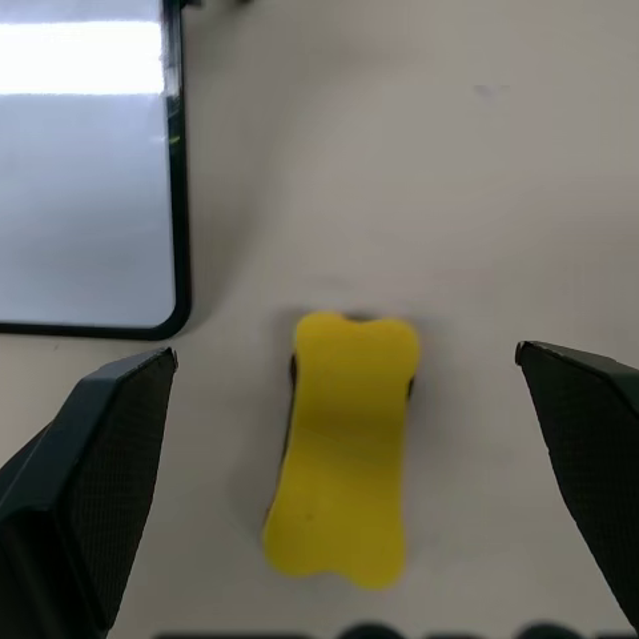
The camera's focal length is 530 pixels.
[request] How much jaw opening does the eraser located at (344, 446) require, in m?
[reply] I'd estimate 0.03 m.
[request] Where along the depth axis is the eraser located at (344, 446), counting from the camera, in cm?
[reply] That's 14 cm.
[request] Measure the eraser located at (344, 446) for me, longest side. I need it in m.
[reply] Around 0.07 m long.
